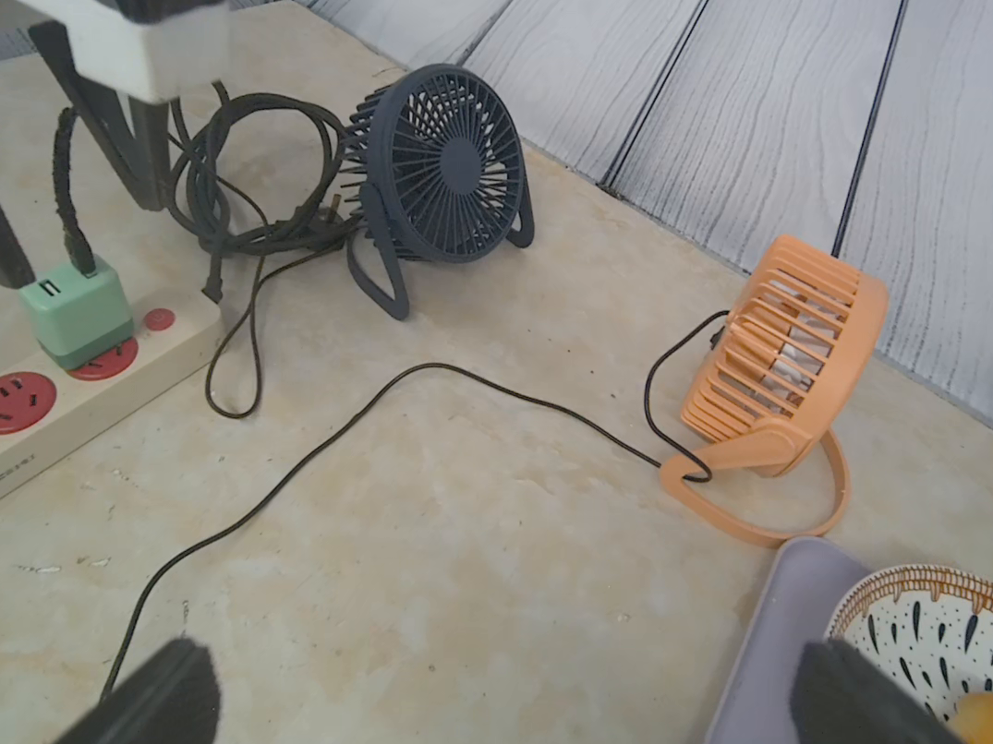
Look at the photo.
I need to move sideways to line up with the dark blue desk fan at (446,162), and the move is 4.6cm left.
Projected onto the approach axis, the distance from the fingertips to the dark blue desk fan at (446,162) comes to 34.9cm.
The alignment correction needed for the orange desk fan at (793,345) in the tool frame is 14.6cm right and 8.0cm down.
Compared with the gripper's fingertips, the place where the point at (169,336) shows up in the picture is higher.
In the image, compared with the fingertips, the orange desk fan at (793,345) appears higher.
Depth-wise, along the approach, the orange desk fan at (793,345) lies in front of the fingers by 21.8cm.
